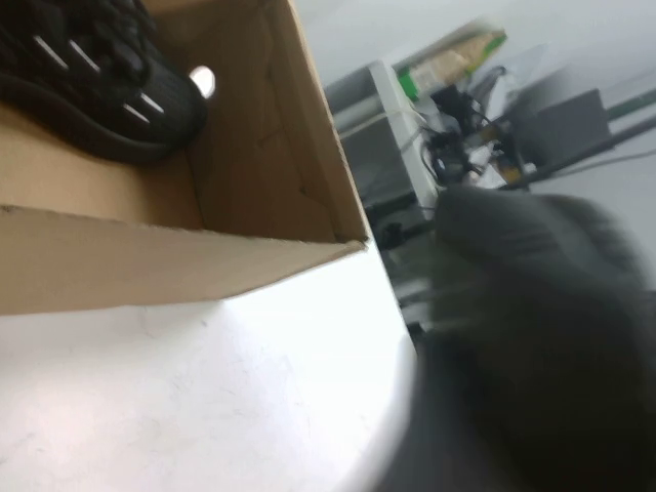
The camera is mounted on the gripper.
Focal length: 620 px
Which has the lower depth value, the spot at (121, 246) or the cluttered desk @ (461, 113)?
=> the spot at (121, 246)
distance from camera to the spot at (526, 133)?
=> about 231 cm
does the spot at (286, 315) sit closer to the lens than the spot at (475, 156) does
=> yes
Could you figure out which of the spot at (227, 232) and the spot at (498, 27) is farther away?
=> the spot at (498, 27)
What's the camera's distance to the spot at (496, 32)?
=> about 154 cm
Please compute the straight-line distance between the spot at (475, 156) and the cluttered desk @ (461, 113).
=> about 20 cm
